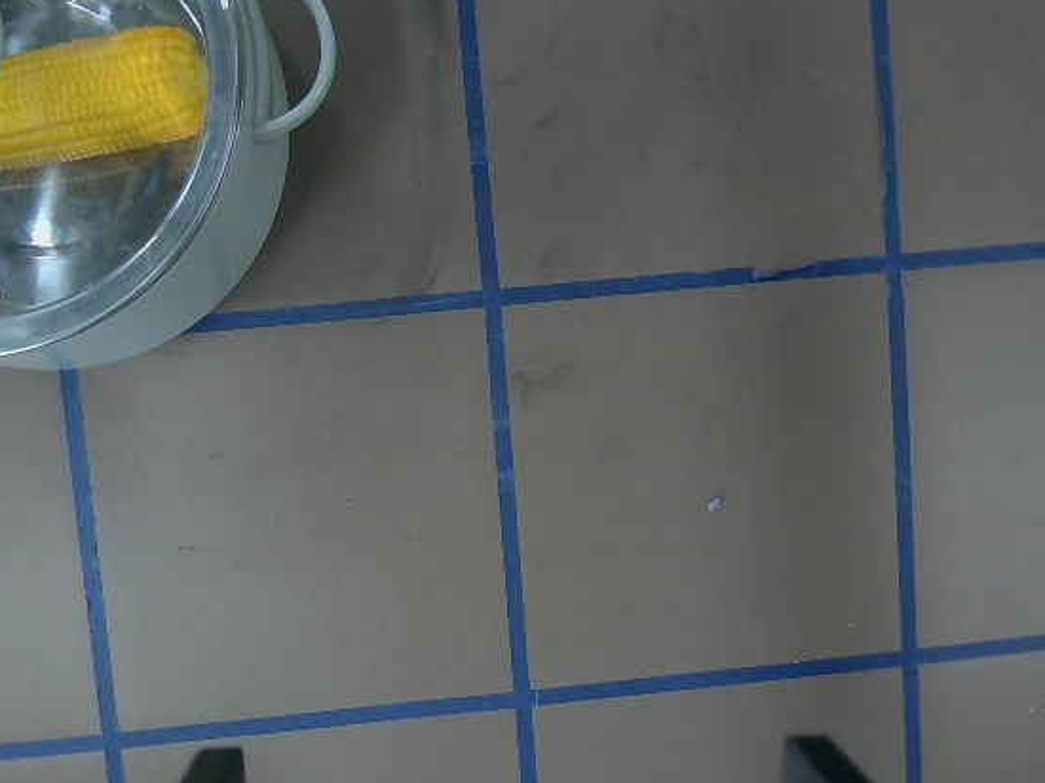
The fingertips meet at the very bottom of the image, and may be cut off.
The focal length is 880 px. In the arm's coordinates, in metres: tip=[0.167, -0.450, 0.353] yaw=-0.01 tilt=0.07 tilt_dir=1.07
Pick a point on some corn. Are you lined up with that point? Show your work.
Corn: pixel (38, 103)
Where the gripper would land: (444, 517)
Offset right in the image ≈ -0.183 m
Offset up in the image ≈ 0.204 m
Image right, in the arm's axes = (cos(yaw), sin(yaw)) = (cos(-0.01), sin(-0.01)) = (1.000, -0.010)
Image up, in the arm's axes = (-sin(yaw), cos(yaw)) = (0.010, 1.000)
Move = offset right × image right + offset up × image up = -0.183 × (1.000, -0.010) + 0.204 × (0.010, 1.000) = (-0.181, 0.206) m
New position = tip + move = (0.167, -0.450) + (-0.181, 0.206) = (-0.014, -0.244) m
Length of the move = √((-0.181)² + 0.206²) = 0.274 m
Lined up (within 0.02 m)? 0.274 ≥ 0.02, so no
